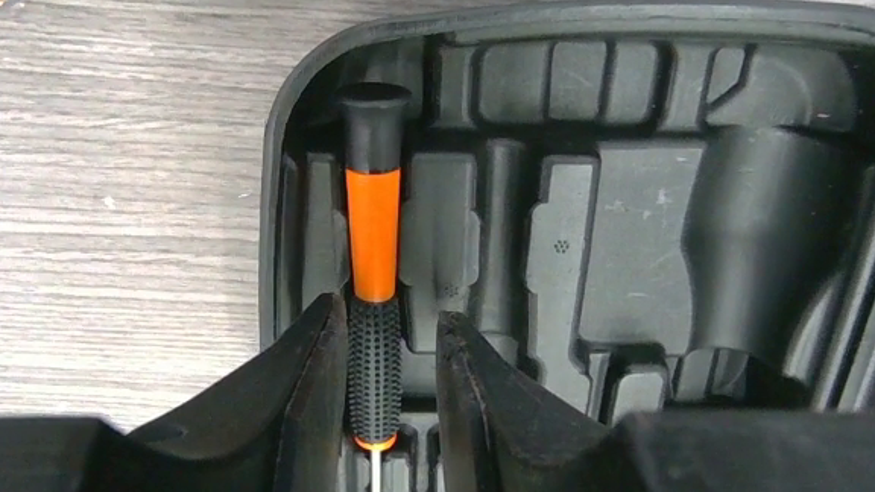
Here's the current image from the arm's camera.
Input: Hit the case at pixel (x=720, y=225) from its left side, as seen in the image: would it move toward the picture's middle?
Output: no
Input: Suppose the image is mirrored so that its left and right trade places. Is the case at pixel (x=720, y=225) then on the right or left side?
Output: left
